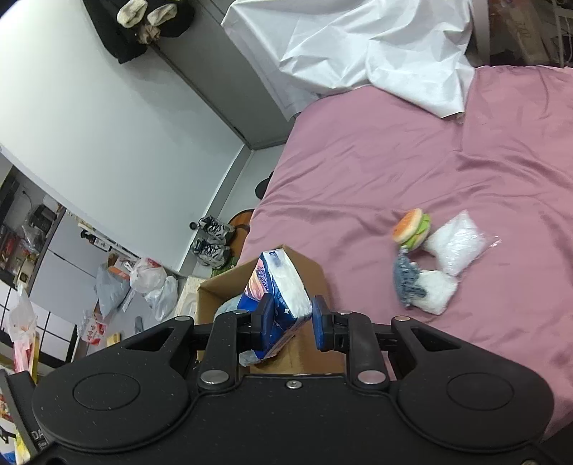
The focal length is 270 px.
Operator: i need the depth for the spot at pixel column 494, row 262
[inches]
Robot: 9.0 in
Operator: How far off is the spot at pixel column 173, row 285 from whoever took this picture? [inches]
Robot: 50.3 in
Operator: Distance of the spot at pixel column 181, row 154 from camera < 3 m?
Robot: yes
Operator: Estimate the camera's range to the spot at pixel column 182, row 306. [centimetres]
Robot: 120.0 cm
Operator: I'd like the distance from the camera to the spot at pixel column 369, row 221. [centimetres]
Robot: 34.7 cm
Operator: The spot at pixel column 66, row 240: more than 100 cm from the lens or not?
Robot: yes
